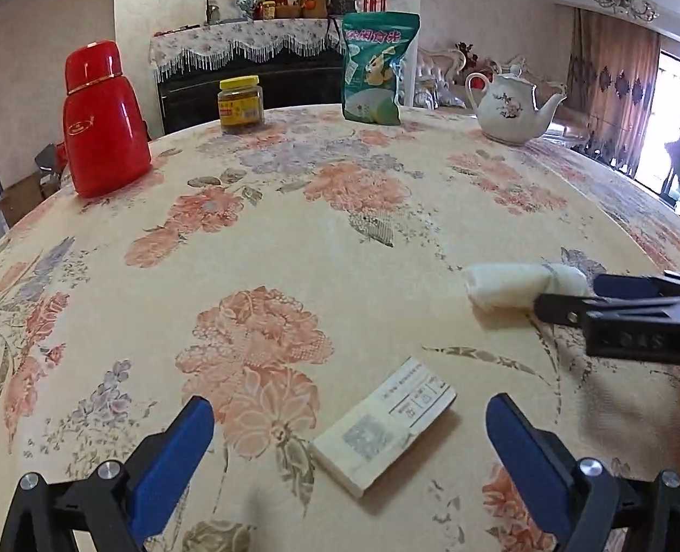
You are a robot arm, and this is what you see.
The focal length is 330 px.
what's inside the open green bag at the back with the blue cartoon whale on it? i don't see a whale on the green bag, it has a light-coloured cartoon animal on it, and i can't see what's inside.
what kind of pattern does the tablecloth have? it has a floral pattern with pinkish-orange and greyish-purple flowers and leaves on a cream background.
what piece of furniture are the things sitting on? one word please table
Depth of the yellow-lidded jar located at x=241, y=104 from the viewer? 0.539 m
